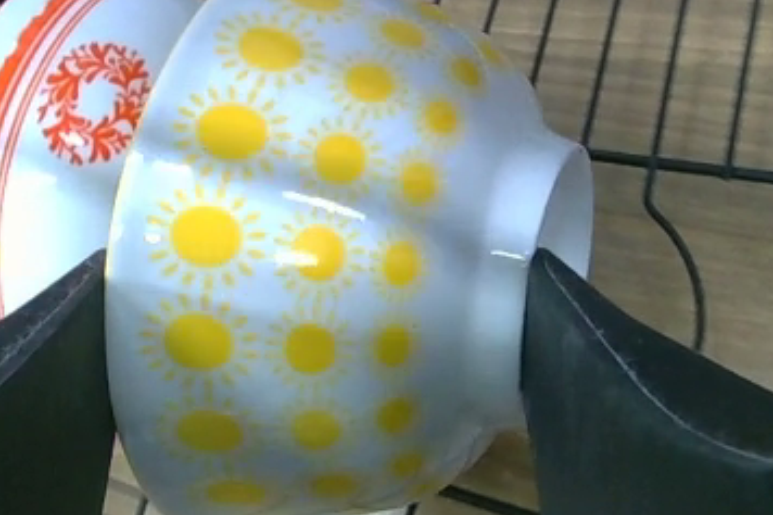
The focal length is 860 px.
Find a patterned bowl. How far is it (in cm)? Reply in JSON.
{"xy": [344, 181], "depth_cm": 12.6}
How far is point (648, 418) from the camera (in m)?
0.077
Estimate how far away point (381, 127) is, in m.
0.131
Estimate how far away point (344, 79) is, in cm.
13.3
